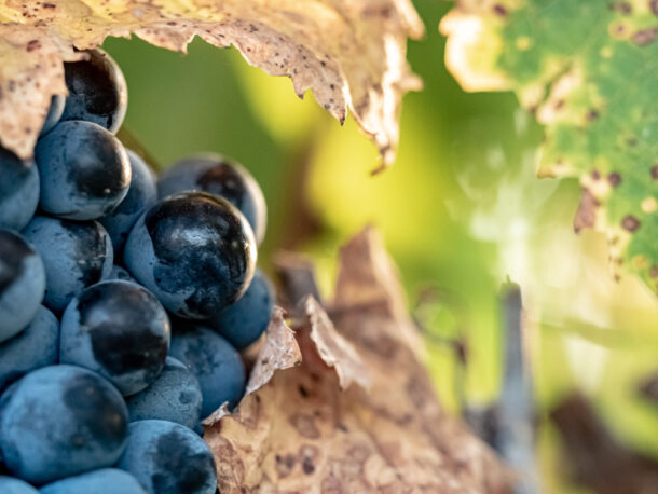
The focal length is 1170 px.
**Question:** Is the blue-grey grape seen at (x=192, y=254) more than 3.4 cm in width? Reply YES or NO.
**Answer:** NO

**Question:** What's the range from the camera to the blue-grey grape seen at (x=192, y=254), in centimeters? Just the number.
**Answer:** 13

